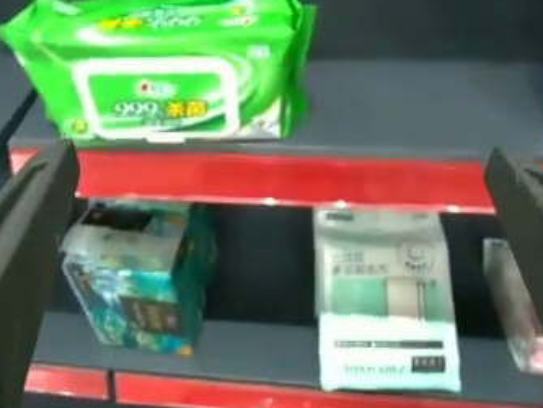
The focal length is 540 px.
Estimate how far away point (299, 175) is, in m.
0.411
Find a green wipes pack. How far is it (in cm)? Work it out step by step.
Location: (158, 69)
Edges: (28, 75), (305, 62)
Size in pixels = √((305 - 28)² + (75 - 62)²) = 277 px
Real size ≈ 19.6 cm
Distance from the camera = focal length × real size / size in pixels = 540 × 19.6 / 277 = 38.2 cm
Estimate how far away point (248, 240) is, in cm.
85.4
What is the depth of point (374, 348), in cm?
66.3
